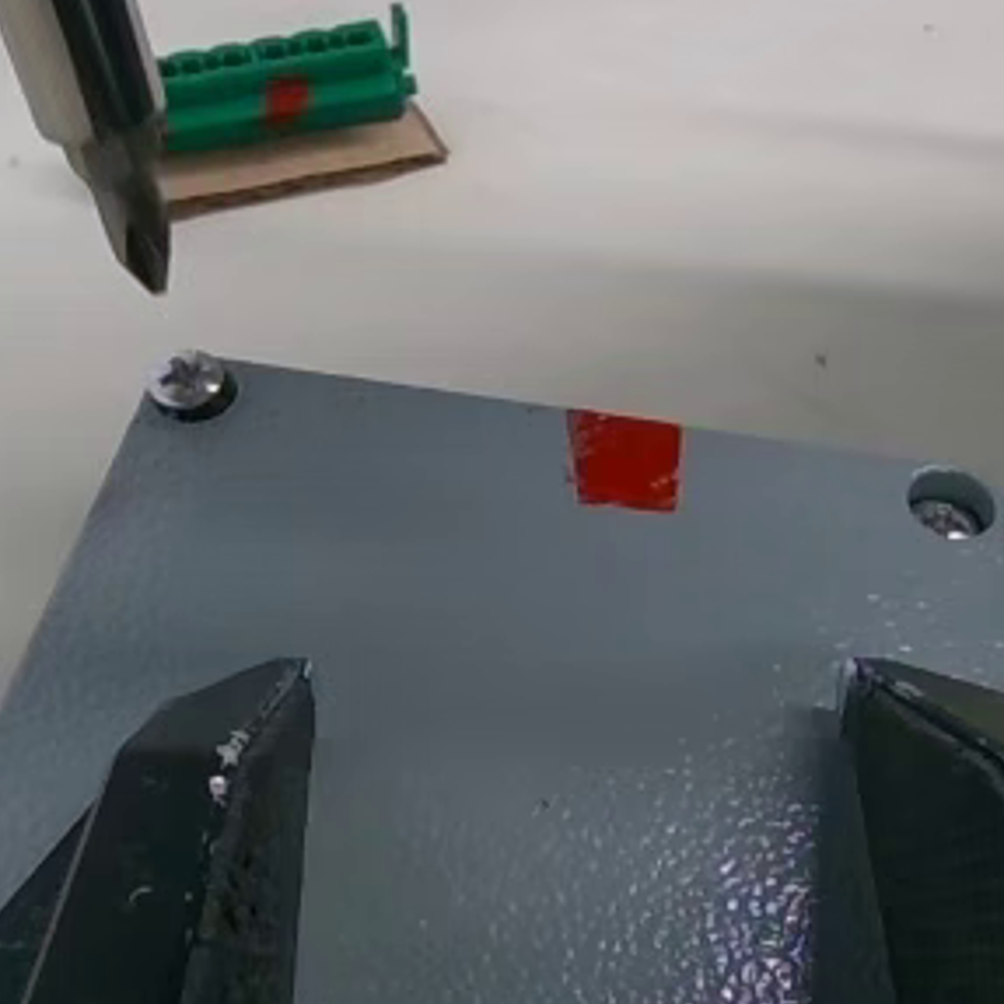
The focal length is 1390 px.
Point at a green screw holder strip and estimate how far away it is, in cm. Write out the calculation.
Location: (327, 75)
Edges: (279, 38), (294, 131)
Apparent size = √((294 - 279)² + (131 - 38)²) = 94 px
True size ≈ 1.5 cm
Depth = focal length · true size / apparent size = 1390 · 1.5 / 94 = 22.2 cm
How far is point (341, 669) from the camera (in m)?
0.111
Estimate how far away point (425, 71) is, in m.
0.254
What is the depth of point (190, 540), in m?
0.117
